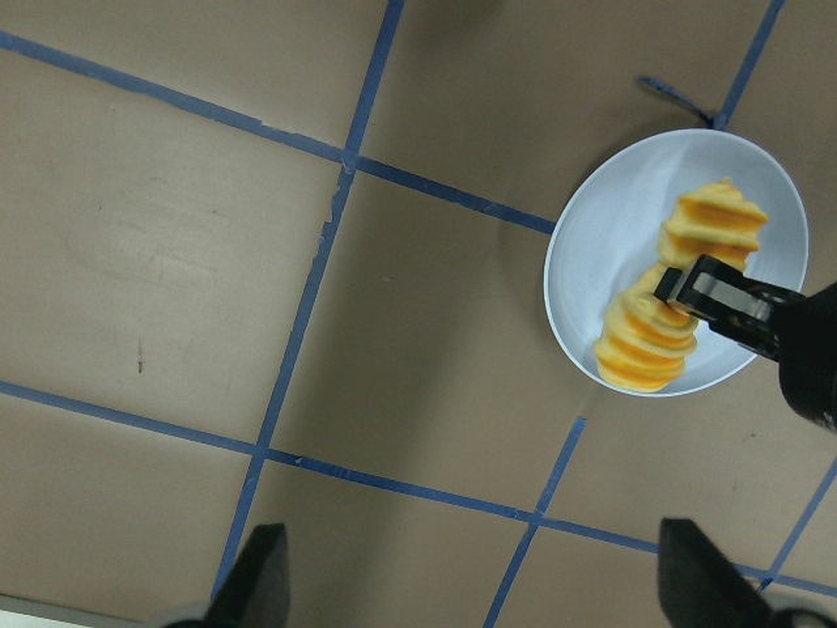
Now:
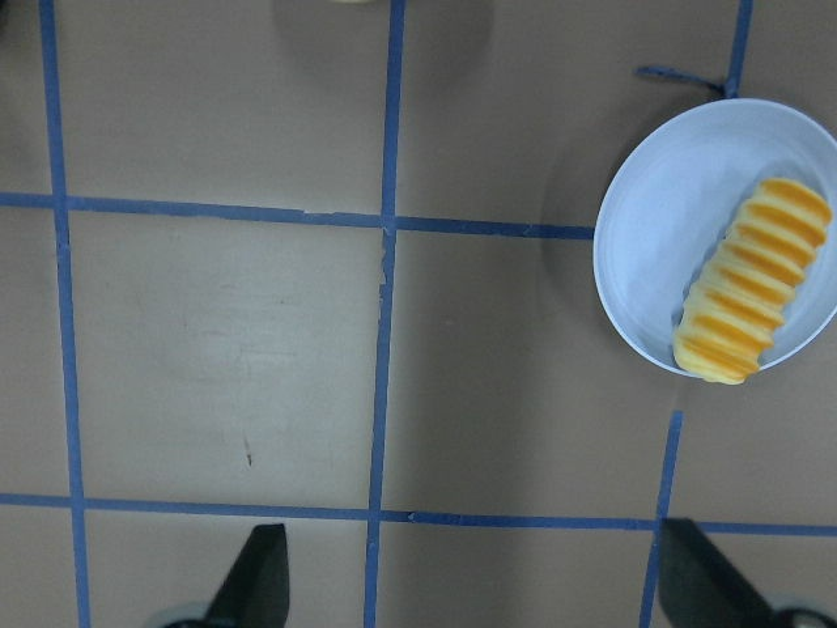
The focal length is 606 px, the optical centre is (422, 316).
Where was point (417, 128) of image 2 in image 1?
[405, 68]
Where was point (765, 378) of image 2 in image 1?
[669, 405]
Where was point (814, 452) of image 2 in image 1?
[690, 483]
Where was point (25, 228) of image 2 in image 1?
out of view
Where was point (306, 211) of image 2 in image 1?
[264, 122]
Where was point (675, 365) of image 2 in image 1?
[593, 370]
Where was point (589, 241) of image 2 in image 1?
[545, 234]
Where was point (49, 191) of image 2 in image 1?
out of view
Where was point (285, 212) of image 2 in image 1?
[241, 116]
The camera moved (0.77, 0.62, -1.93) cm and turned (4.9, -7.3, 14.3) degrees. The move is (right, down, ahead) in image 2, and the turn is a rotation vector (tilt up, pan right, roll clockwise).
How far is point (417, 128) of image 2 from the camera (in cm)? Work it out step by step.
In image 1: (405, 68)
Lens distortion: small
Without the rotation = (405, 68) rotated by (-4.9, 7.3, -14.3) degrees = (428, 128)
Shift in x = 428 − 417 = 11 px
Pixels from centre = 428 − 422 = 6 px
Depth = (focal length × move right − pixels from centre × move ahead) / shift = (606 × 0.77 − 6 × (-1.93)) / 11 = (466.62 − (-11.58)) / 11 = 478.2 / 11 = 43.5 cm
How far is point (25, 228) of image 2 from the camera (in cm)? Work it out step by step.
In image 1: out of view, so can't triangulate
Depth ≈ 44.6 cm
